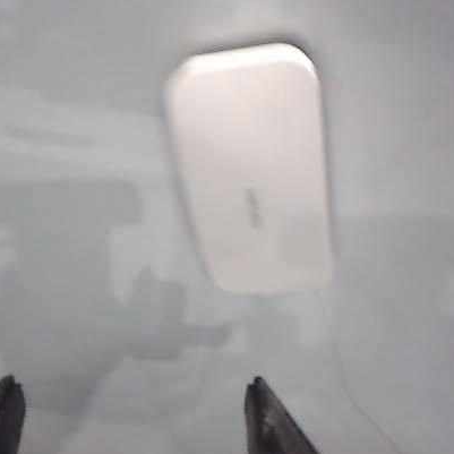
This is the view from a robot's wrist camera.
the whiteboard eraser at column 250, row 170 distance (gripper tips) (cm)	14.8
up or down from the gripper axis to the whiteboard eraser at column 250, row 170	down
